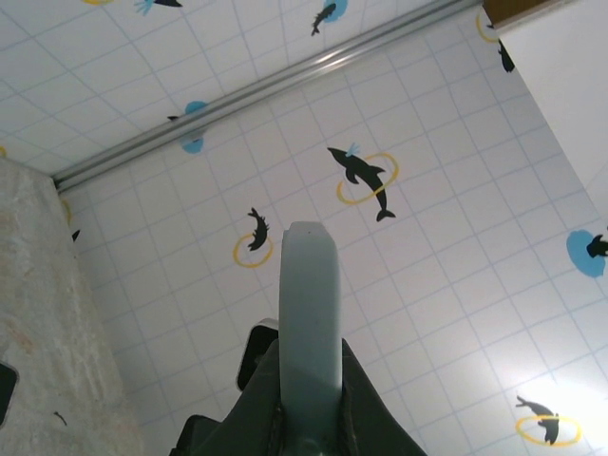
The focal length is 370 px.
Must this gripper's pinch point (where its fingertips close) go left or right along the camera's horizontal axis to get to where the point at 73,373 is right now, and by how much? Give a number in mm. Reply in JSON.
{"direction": "left", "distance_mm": 339}

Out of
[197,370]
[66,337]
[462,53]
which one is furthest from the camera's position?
[462,53]

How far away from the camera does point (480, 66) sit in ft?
2.501

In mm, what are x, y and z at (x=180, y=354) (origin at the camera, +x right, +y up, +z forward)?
(-236, -242, 717)

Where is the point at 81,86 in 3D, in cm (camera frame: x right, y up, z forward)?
(-33.9, 21.8, 56.3)

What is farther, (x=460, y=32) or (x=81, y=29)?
(x=460, y=32)

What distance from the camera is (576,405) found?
0.676 m

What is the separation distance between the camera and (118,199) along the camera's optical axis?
2.505ft

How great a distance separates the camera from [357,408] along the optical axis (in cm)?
6.1

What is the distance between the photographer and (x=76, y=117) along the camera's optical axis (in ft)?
2.036

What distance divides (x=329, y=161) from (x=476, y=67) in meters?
0.363

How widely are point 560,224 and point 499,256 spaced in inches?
5.43

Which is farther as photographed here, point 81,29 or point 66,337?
point 66,337

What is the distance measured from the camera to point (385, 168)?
0.747 meters

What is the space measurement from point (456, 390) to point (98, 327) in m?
0.658

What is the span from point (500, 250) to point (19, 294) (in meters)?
0.805

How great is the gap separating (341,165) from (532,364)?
522 mm

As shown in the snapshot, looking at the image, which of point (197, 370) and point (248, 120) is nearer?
point (197, 370)

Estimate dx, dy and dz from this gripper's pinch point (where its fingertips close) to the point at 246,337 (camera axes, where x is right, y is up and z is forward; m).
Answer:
(-0.110, -0.174, 0.620)

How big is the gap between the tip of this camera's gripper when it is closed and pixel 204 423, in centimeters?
14.1

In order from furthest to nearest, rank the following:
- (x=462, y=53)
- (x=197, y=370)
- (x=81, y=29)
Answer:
(x=462, y=53)
(x=197, y=370)
(x=81, y=29)

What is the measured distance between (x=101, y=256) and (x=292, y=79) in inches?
20.79

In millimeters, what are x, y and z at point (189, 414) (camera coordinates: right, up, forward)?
(-215, -350, 701)

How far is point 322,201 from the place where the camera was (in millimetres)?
745

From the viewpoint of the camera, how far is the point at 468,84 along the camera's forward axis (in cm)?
75.9

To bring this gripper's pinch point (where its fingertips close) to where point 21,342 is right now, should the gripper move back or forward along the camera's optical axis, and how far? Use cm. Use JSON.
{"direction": "forward", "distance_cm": 38.5}

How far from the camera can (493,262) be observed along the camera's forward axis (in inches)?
28.18
